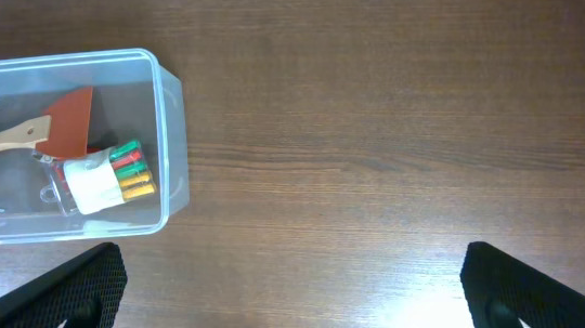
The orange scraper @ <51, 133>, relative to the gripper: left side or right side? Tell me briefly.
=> That's left.
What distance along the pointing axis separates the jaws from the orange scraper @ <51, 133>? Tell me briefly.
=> About 31.2cm, forward only.
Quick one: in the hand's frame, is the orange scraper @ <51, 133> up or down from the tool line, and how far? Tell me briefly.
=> Shift 10.7cm down.
